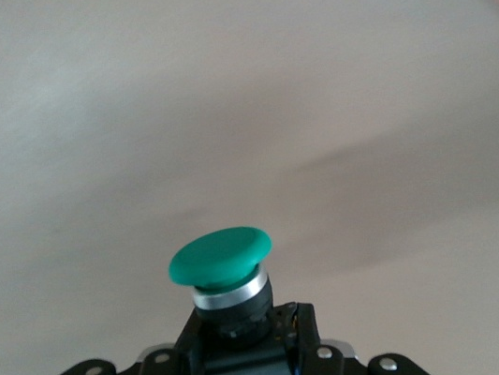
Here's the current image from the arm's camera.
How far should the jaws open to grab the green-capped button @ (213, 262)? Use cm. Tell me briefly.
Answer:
The estimated width of the green-capped button @ (213, 262) is 3.6 cm.
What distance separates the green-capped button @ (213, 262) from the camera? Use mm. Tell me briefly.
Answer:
The green-capped button @ (213, 262) has a depth from the camera of 126 mm.
